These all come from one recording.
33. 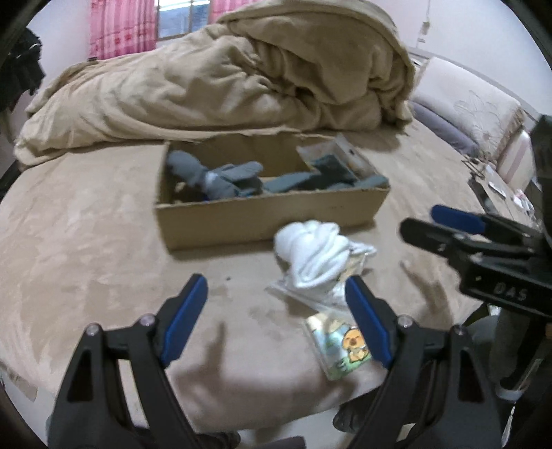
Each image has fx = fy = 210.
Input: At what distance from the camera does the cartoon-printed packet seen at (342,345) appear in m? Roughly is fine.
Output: 0.15 m.
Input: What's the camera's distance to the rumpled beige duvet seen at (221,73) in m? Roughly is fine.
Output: 0.31 m.
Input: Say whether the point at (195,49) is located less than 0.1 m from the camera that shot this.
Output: No.
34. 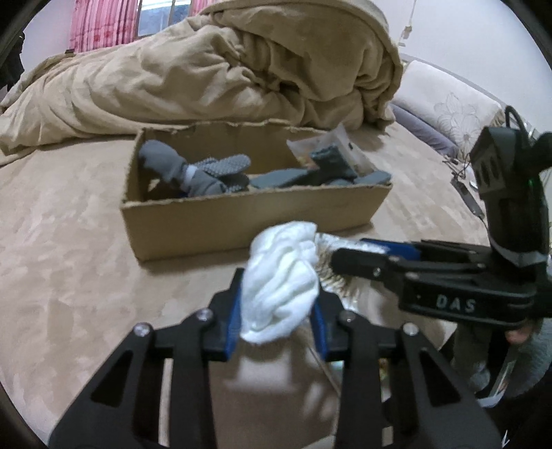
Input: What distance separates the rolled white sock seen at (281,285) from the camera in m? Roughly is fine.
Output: 0.09 m.
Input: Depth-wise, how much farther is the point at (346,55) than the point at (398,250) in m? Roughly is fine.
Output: 0.12 m.
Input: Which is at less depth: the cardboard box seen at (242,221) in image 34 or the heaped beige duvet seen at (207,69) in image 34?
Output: The cardboard box.
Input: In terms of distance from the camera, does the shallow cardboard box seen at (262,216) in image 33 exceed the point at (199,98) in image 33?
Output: No.
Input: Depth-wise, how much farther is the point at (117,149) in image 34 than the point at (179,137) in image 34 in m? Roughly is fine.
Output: 0.07 m.
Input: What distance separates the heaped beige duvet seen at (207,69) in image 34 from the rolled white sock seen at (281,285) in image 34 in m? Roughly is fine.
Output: 0.36 m.
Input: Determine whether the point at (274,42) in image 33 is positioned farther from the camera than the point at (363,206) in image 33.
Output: Yes.
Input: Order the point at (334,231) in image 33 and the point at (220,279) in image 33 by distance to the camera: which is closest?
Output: The point at (334,231) in image 33.
